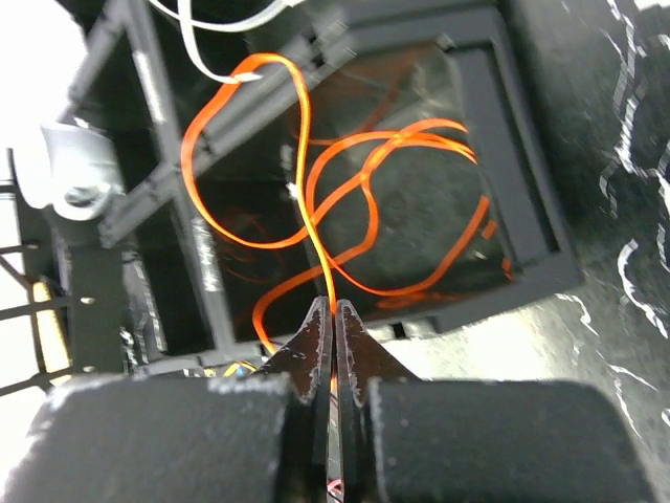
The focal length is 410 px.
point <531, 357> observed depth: 8.1in
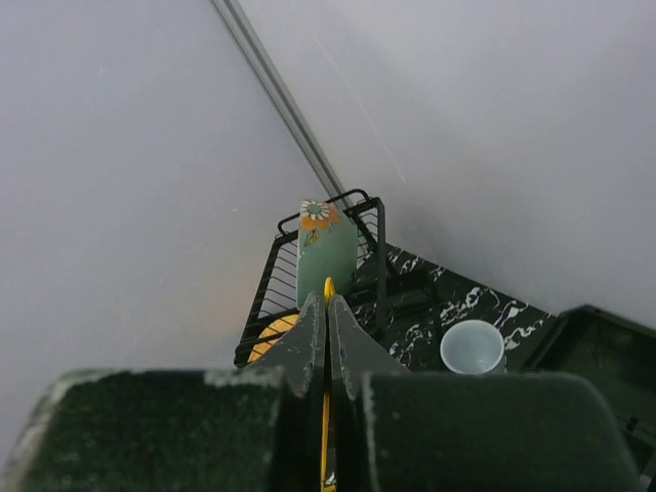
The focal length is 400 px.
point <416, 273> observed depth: 28.7in
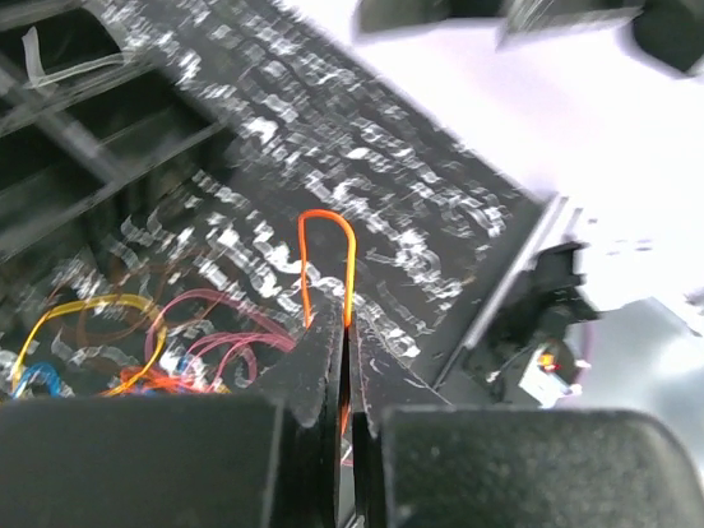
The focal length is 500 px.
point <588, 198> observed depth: 32.4in
